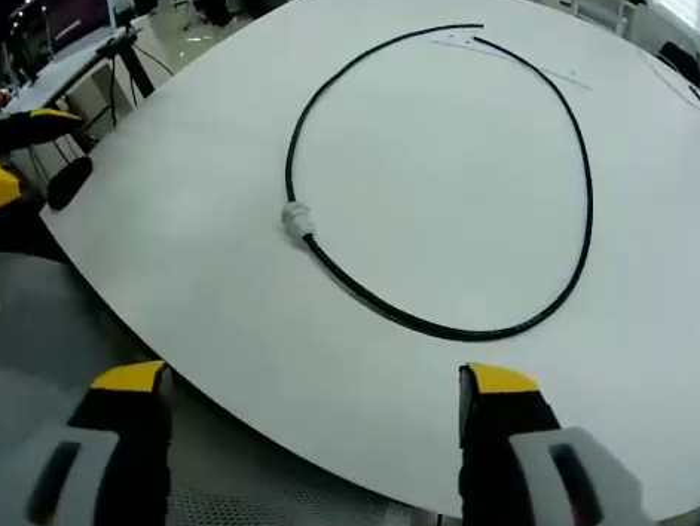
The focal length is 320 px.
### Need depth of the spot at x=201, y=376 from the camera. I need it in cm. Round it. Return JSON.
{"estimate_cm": 20}

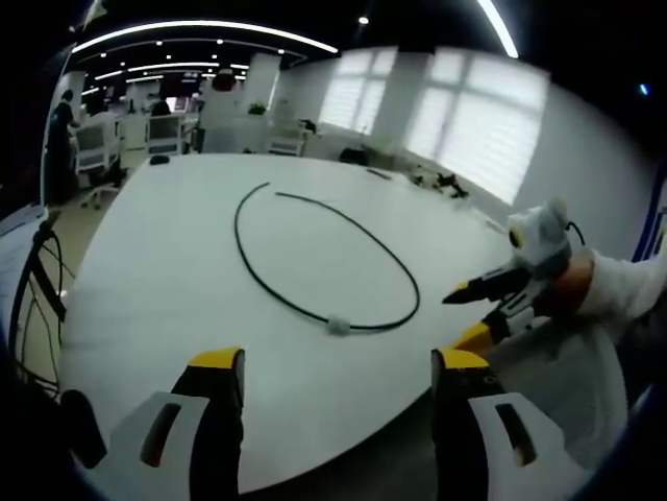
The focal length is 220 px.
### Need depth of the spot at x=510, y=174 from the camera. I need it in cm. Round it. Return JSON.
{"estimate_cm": 163}

